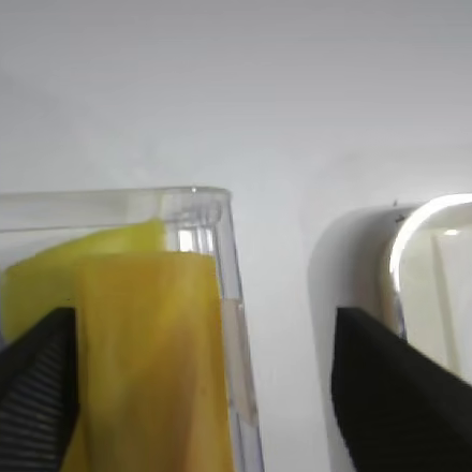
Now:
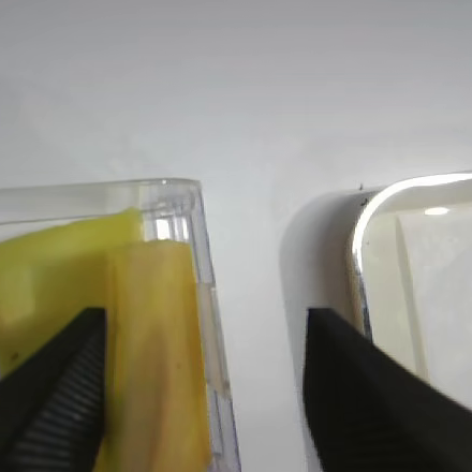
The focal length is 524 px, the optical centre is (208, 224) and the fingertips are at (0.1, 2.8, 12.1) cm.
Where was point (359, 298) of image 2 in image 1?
[397, 320]
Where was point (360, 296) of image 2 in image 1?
[398, 318]
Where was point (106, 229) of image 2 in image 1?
[126, 238]
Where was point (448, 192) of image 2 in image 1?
out of view
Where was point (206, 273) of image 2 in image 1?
[232, 288]
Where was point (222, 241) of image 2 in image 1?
[250, 255]
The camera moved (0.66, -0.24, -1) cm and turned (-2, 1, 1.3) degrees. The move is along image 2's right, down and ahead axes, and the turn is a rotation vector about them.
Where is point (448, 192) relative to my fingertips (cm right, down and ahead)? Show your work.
Same point in image 1: out of view, so can't triangulate
Depth ≈ 21.8 cm
Right of the camera = (x - centre x) · depth / focal length = (448 - 208) · 21.8 / 524 = 10.0 cm
Down from the camera = (y - centre y) · depth / focal length = (192 - 224) · 21.8 / 524 = -1.3 cm
From the fingertips = (right, down, depth) - fingertips = (10.0, -1.3, 21.8) - (0.1, 2.8, 12.1) = (9.9, -4.1, 9.7) cm
Is that point where the fingertips would close? no
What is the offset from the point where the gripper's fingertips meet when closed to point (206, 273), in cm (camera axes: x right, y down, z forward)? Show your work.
Same point in image 1: (232, 288)
Lens distortion: small
Without the rotation = (232, 288) rotated by (2, -1, -1.3) degrees = (224, 269)
Disparity in x = 224 - 206 = 18 px
Pixels from centre = 224 - 208 = 16 px
Depth = (focal length · move right - pixels from centre · move ahead) / disparity = (524 · 0.66 - 16 · (-1)) / 18 = (345.84 - (-16)) / 18 = 361.84 / 18 = 20.1 cm
Right of the camera = (x - centre x) · depth / focal length = (206 - 208) · 20.1 / 524 = -0.1 cm
Down from the camera = (y - centre y) · depth / focal length = (273 - 224) · 20.1 / 524 = 1.9 cm
From the fingertips = (right, down, depth) - fingertips = (-0.1, 1.9, 20.1) - (0.1, 2.8, 12.1) = (-0.2, -0.9, 8.0) cm
Is that point where the fingertips would close? no
